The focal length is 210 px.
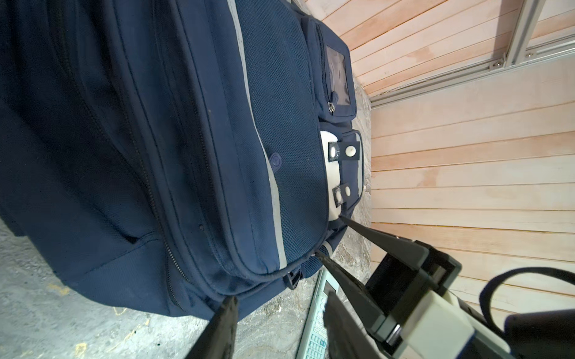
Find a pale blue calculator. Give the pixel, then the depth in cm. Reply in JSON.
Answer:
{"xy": [313, 331], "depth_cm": 38.1}

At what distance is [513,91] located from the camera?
0.630 metres

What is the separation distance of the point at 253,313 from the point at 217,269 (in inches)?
7.40

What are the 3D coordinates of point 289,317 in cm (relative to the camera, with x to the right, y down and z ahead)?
(0.2, 22.3, 35.0)

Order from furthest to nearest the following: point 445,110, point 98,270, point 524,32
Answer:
point 445,110
point 524,32
point 98,270

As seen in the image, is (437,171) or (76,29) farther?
(437,171)

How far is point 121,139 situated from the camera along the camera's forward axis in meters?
0.131

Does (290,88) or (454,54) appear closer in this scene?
(290,88)

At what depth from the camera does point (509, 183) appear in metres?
0.611

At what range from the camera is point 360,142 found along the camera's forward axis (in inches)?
15.07

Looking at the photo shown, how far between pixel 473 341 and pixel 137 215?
0.220 metres

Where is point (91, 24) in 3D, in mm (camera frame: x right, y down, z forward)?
(-110, -81, 114)

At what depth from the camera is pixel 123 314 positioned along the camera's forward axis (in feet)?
0.566

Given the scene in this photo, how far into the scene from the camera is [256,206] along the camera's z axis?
0.513 feet

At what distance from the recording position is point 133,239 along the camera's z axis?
15.3cm

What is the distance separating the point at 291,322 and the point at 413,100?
809 mm

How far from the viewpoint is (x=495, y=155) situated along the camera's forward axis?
637mm

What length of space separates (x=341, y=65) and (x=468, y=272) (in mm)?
699
